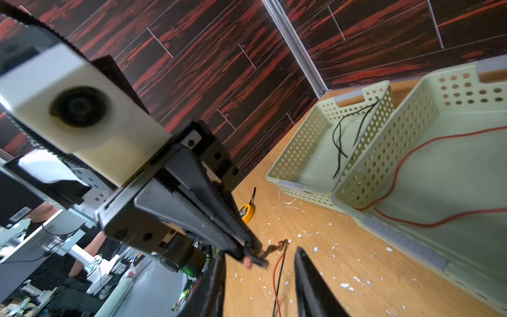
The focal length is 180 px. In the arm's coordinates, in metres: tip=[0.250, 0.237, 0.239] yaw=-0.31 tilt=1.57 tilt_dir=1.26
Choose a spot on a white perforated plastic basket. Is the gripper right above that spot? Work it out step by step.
White perforated plastic basket: pixel (303, 169)
Spot straight below the gripper: (256, 257)
Offset right in the image ≈ -0.002 m
Offset up in the image ≈ 0.376 m
Image right, in the arm's axes = (cos(yaw), sin(yaw)) = (cos(-0.31), sin(-0.31)) = (0.952, -0.305)
Image up, in the arm's axes = (-sin(yaw), cos(yaw)) = (0.305, 0.952)
Move = offset right * image right + offset up * image up = -0.002 * (0.952, -0.305) + 0.376 * (0.305, 0.952) = (0.113, 0.359) m
Goal = tip + move = (0.250, 0.237) + (0.113, 0.359) = (0.363, 0.596) m
Distance to move = sqrt(0.113^2 + 0.359^2) = 0.376 m
Lined up (within 0.02 m)? 0.376 >= 0.02, so no
